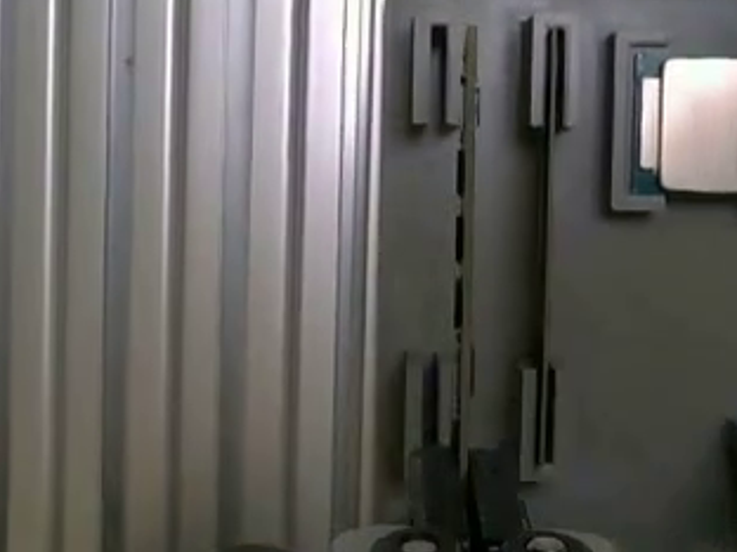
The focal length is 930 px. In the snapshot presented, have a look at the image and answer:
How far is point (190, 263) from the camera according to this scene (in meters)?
0.316

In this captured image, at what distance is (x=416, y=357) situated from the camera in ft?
1.014

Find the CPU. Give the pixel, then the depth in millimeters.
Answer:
(716, 128), 288 millimeters

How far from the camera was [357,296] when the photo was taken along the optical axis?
1.037ft

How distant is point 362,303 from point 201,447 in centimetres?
7.3

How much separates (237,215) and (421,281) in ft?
0.217

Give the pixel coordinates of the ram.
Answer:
[461,246]

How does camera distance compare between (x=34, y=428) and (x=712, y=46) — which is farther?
(x=34, y=428)

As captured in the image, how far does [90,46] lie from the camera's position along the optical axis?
30.9 cm

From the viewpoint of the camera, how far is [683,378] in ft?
1.016

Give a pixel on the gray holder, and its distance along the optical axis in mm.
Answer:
[690, 340], 308 mm

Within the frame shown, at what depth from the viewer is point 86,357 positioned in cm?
31.9

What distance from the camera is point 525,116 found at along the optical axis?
0.301 meters

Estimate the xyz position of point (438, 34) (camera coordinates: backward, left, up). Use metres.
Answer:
(-0.292, -0.022, 0.077)

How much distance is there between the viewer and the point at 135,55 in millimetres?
310

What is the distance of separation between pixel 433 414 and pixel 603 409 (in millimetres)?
57

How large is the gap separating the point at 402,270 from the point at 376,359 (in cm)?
3.2

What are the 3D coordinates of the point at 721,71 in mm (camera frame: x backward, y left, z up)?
(-286, -111, 64)

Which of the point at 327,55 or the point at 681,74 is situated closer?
the point at 681,74

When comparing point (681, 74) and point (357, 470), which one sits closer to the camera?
point (681, 74)
